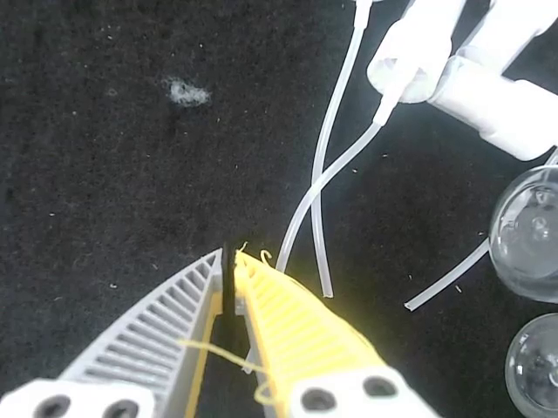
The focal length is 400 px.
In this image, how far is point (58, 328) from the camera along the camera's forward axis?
0.14 m

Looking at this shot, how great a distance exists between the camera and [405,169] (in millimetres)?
151

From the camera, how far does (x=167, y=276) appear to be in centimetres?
14.4

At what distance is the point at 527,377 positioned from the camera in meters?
0.14

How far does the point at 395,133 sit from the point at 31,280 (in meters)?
0.14

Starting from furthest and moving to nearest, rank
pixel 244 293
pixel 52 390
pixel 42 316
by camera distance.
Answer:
pixel 42 316 → pixel 244 293 → pixel 52 390

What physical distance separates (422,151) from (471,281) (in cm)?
5.2

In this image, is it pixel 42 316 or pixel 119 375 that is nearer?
pixel 119 375

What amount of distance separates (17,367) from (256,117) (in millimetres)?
123

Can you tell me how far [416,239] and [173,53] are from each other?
0.12 m

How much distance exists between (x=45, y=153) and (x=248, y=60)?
8.2 centimetres

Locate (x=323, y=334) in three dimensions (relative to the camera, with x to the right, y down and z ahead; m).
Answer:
(0.013, 0.030, 0.092)

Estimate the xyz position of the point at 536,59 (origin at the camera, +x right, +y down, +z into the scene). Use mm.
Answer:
(104, -56, 153)

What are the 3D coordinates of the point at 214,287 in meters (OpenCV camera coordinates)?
(-0.016, 0.025, 0.120)

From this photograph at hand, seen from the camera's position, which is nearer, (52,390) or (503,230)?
(52,390)

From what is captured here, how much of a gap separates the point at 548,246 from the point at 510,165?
0.03 meters

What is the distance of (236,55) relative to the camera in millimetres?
151

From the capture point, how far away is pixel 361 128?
151 mm

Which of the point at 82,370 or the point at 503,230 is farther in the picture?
the point at 503,230

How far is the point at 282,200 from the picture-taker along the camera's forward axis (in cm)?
14.8

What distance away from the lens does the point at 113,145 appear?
146mm

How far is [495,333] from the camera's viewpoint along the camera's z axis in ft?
0.48

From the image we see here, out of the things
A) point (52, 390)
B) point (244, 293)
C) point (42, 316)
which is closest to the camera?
point (52, 390)
